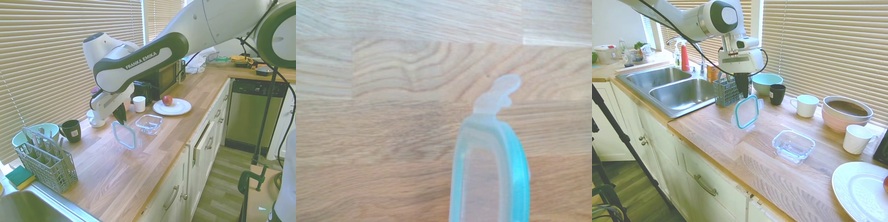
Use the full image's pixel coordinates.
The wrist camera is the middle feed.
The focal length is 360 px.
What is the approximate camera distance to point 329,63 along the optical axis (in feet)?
0.95

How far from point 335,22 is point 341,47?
2.0 centimetres

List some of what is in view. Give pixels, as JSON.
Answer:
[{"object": "lid", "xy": [490, 190]}]

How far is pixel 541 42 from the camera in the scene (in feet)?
1.11

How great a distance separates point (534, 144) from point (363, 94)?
15.5 centimetres

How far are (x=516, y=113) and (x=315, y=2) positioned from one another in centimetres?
19.0

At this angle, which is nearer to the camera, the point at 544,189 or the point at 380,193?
the point at 380,193

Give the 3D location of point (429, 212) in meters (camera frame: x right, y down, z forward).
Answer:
(-0.012, 0.083, 0.295)

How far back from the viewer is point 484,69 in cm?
32.1

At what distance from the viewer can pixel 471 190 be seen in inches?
12.00

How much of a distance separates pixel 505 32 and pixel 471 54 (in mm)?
38

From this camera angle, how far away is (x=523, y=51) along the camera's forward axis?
332 millimetres

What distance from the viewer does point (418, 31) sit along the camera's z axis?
0.31 meters

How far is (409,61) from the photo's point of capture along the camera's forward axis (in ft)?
1.00

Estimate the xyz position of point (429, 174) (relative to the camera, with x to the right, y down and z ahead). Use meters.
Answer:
(-0.012, 0.053, 0.298)

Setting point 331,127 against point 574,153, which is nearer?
point 331,127

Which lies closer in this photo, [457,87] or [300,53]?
[300,53]

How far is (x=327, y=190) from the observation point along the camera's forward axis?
278mm
